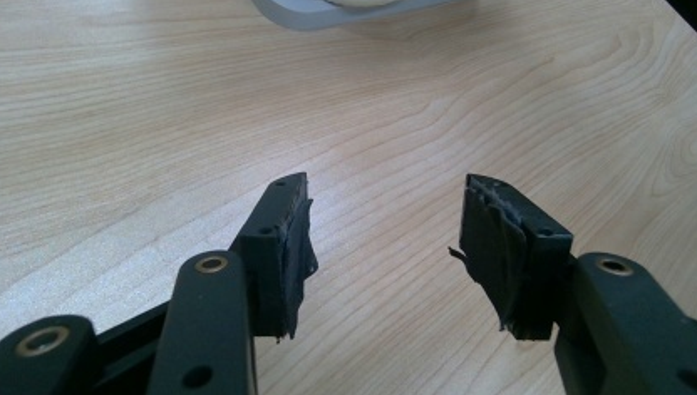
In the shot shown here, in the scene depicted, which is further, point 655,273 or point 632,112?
point 632,112

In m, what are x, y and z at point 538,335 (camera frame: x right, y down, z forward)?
(0.040, 0.029, 0.075)

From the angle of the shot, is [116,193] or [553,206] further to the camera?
[553,206]

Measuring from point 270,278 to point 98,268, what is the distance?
82 mm

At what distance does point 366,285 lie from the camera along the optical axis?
0.15 metres

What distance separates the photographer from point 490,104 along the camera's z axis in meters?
0.24

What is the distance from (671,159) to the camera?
0.30 meters

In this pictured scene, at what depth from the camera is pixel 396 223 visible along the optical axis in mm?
172

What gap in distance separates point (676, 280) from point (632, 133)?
0.409 feet

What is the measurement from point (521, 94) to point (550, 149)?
0.152 feet

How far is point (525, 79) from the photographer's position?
26.8 cm

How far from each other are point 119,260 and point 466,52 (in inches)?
9.56

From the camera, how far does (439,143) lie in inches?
8.12

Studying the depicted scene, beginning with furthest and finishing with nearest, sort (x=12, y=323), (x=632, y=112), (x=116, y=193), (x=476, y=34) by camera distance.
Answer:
(x=632, y=112) > (x=476, y=34) > (x=116, y=193) > (x=12, y=323)

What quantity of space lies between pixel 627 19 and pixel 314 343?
1.602 feet

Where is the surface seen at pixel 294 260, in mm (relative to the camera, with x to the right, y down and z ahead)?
(-13, 15, 86)

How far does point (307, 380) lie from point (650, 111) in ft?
1.22

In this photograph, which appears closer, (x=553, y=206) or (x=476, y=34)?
(x=553, y=206)

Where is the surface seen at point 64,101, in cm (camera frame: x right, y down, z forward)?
(-11.1, -3.8, 14.1)

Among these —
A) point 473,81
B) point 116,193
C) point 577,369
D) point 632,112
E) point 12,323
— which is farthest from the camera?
point 632,112

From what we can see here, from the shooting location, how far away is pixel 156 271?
5.02 inches

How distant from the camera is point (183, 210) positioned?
0.14 meters

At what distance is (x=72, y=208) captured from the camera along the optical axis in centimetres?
12.7
